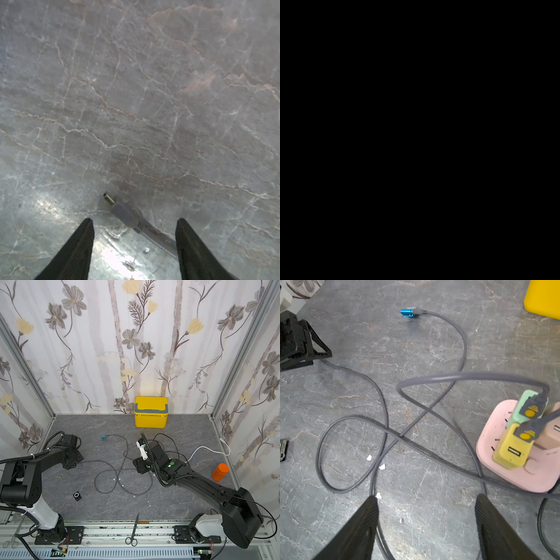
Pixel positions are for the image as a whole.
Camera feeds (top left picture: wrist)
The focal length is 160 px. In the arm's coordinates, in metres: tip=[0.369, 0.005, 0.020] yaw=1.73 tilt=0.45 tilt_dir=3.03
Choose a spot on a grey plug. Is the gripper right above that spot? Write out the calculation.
Grey plug: at (123, 214)
Spot straight below the gripper: (130, 216)
Gap right in the image ≈ -0.004 m
Gap up in the image ≈ 0.002 m
Image right, in the arm's axes = (cos(yaw), sin(yaw)) = (cos(1.73), sin(1.73)) = (-0.159, 0.987)
Image up, in the arm's axes = (-sin(yaw), cos(yaw)) = (-0.987, -0.159)
Move = gap right × image right + gap up × image up = -0.004 × (-0.159, 0.987) + 0.002 × (-0.987, -0.159) = (-0.001, -0.004) m
New position = tip + move = (0.369, 0.005) + (-0.001, -0.004) = (0.368, 0.001) m
Distance to move = √((-0.001)² + (-0.004)²) = 0.004 m
Lined up (within 0.02 m)? 0.004 < 0.02, so yes
